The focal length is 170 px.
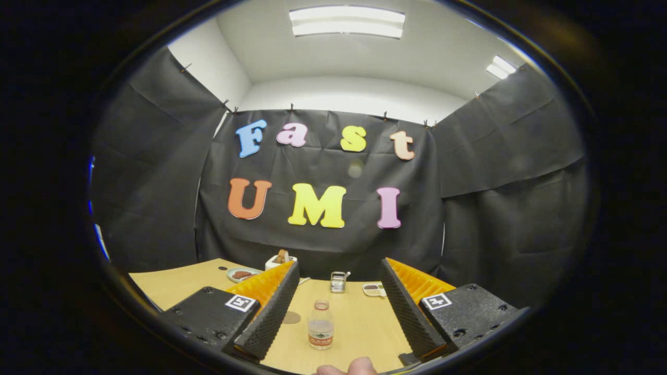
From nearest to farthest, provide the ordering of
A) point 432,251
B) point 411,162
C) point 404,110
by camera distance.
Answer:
point 432,251
point 411,162
point 404,110

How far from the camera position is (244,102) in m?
1.878

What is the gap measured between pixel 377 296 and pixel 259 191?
102.0 cm

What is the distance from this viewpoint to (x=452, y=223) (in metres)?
0.944

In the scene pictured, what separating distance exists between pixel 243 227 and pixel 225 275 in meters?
0.431

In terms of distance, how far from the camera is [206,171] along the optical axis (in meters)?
1.101

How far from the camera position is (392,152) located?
1.193 m

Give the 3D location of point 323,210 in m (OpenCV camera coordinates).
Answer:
(-0.094, 0.116, 1.050)

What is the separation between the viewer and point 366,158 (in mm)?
1183

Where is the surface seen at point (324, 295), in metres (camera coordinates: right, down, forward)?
(-0.062, 0.512, 0.622)

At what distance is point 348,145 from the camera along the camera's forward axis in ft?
3.968

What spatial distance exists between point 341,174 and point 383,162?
0.318 metres

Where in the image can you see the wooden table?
(171, 291)

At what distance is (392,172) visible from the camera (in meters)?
1.141

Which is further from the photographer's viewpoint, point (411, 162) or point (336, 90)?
point (336, 90)

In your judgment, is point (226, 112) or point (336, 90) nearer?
point (226, 112)

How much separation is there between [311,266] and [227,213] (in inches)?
28.59

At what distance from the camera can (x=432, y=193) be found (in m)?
1.089
